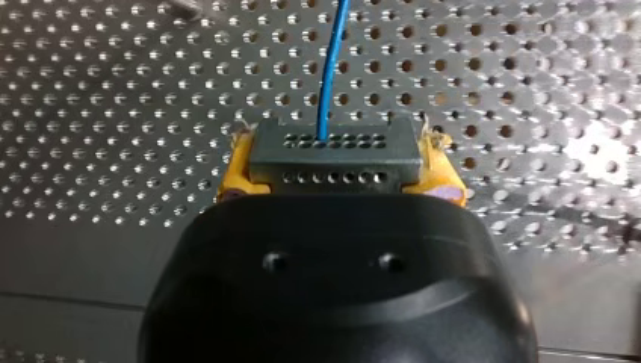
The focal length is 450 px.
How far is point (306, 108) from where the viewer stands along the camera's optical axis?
0.981ft

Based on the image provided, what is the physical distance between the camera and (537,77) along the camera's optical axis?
267mm

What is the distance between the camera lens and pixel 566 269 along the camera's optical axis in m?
0.282

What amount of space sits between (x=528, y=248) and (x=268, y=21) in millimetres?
220

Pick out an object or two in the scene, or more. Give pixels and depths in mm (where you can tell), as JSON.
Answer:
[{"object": "grey connector", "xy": [333, 161], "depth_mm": 122}, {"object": "blue cable", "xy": [327, 71]}]

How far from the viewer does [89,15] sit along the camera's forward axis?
1.047 feet

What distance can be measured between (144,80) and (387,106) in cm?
17.1

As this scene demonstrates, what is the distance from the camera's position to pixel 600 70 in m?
0.260

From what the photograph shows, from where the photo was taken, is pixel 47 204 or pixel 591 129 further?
pixel 47 204

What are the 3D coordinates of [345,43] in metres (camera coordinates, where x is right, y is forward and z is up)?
(0.016, 0.286, 0.090)

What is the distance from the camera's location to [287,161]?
123mm

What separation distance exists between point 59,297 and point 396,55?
1.056 ft

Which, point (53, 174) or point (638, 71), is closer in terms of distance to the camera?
point (638, 71)

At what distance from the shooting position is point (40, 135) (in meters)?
0.345

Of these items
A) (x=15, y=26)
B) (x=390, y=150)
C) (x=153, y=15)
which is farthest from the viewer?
(x=15, y=26)

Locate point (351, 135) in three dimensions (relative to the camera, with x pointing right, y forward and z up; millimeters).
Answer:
(9, 132, 15)

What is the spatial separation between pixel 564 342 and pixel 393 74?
0.202 meters

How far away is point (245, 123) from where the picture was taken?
310 mm
